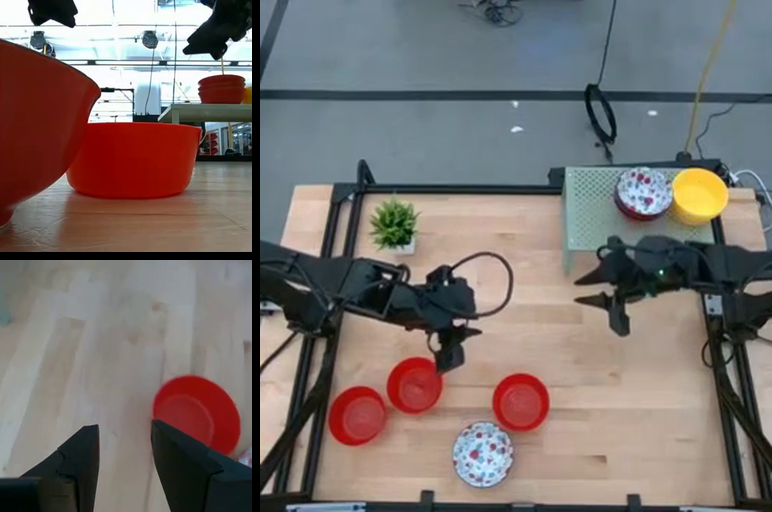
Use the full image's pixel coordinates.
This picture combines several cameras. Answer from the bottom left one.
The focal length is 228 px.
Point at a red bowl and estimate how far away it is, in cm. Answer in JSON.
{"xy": [197, 413], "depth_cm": 34.0}
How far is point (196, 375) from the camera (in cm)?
36.6
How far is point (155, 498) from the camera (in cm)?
29.6
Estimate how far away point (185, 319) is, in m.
0.404
